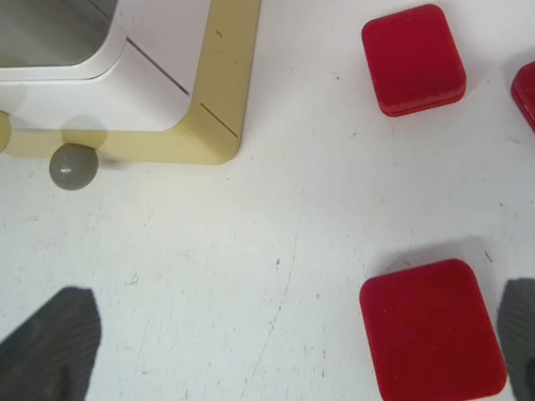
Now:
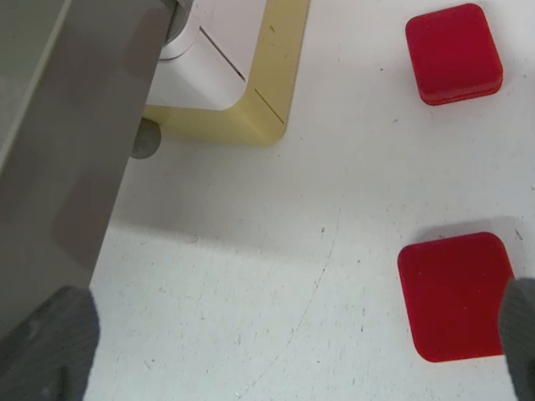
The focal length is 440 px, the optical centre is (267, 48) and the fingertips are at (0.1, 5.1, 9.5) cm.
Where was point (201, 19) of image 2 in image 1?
[128, 28]
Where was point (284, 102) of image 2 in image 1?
[237, 116]
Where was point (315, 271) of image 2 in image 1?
[270, 310]
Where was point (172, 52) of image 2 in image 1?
[96, 67]
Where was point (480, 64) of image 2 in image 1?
[442, 70]
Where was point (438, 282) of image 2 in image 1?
[404, 319]
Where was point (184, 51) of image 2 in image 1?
[110, 65]
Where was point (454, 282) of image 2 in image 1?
[421, 317]
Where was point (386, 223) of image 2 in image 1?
[346, 250]
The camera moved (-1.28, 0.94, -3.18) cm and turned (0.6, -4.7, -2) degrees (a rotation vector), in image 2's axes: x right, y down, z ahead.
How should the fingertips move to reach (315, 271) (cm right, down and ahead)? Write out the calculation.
Match in image 1: (270, 310)
Lens distortion: small
Corrected for the turn = (270, 310) rotated by (-0.6, 4.7, 2) degrees = (297, 318)
Disparity in y = 318 - 271 = 47 px
Pixels from centre = 318 - 48 = 270 px
Depth = (focal length · move down - pixels from centre · move ahead) / disparity = (440 · 0.94 - 270 · (-3.18)) / 47 = (413.6 - (-858.6)) / 47 = 1272.2 / 47 = 27.1 cm
Right of the camera ≈ 2.9 cm
Down from the camera ≈ 12.8 cm
Offset = (right, down, depth) - fingertips = (2.9, 12.8, 27.1) - (0.1, 5.1, 9.5) = (2.8, 7.7, 17.6) cm
Between the fingers? no
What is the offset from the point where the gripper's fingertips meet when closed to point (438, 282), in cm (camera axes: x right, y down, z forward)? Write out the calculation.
Match in image 1: (404, 319)
Lens distortion: small
Corrected for the turn = (404, 319) rotated by (-0.6, 4.7, 2) degrees = (436, 339)
Disparity in y = 339 - 282 = 57 px
Pixels from centre = 339 - 48 = 291 px
Depth = (focal length · move down - pixels from centre · move ahead) / disparity = (440 · 0.94 - 291 · (-3.18)) / 57 = (413.6 - (-925.38)) / 57 = 1338.98 / 57 = 23.5 cm
Right of the camera ≈ 9.0 cm
Down from the camera ≈ 11.7 cm
Offset = (right, down, depth) - fingertips = (9.0, 11.7, 23.5) - (0.1, 5.1, 9.5) = (8.9, 6.6, 14.0) cm
Between the fingers? no
